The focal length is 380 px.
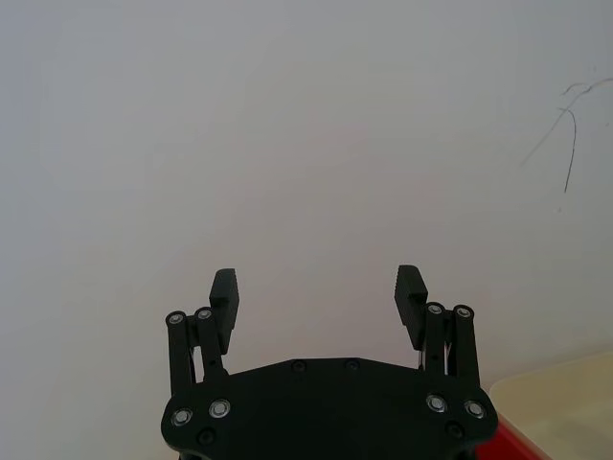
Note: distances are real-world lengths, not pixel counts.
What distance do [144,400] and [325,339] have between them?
0.661 feet

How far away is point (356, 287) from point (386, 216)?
0.09m

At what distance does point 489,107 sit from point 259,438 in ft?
1.44

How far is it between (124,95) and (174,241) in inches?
5.56

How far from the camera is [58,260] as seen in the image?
1.129 ft

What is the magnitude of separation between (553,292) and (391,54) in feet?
1.27

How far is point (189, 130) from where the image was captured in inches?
14.05

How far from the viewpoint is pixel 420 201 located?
0.43 m

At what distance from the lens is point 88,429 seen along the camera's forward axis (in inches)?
14.83

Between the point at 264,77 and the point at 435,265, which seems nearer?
the point at 264,77

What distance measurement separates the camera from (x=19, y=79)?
0.32 m

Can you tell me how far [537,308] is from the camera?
514mm

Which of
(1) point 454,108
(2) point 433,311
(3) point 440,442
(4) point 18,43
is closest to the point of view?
(3) point 440,442

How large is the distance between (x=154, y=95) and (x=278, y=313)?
0.25 metres

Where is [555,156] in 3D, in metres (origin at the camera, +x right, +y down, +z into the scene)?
(0.307, -0.092, 0.458)

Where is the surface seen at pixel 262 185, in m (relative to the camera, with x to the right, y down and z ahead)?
(-0.043, -0.047, 0.384)

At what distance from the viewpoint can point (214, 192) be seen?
0.37 metres

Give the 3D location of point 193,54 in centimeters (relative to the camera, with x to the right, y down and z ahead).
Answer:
(-10.3, -16.3, 34.5)

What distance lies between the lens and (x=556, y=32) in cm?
41.8

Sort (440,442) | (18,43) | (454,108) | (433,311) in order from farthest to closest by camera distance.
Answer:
(454,108)
(18,43)
(433,311)
(440,442)

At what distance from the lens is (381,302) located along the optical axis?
0.45 meters

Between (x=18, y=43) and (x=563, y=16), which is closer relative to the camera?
(x=18, y=43)

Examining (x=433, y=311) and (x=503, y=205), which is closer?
(x=433, y=311)
